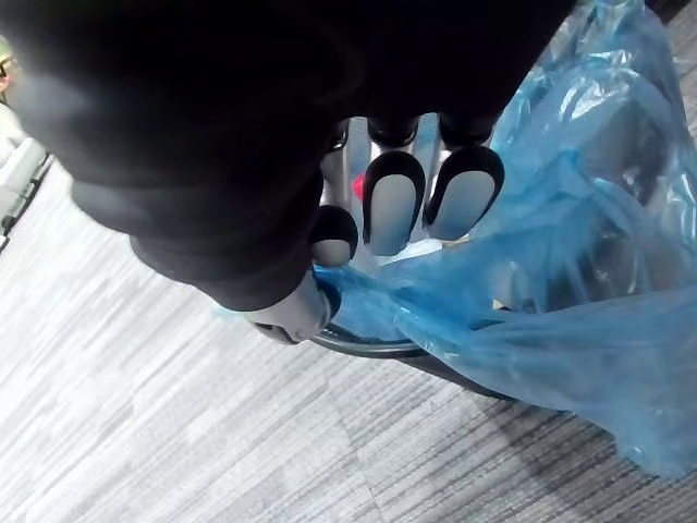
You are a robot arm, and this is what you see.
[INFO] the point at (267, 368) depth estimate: 625 millimeters
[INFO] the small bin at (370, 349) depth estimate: 185 millimeters
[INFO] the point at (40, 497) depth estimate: 850 millimeters
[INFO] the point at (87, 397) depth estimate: 898 millimeters
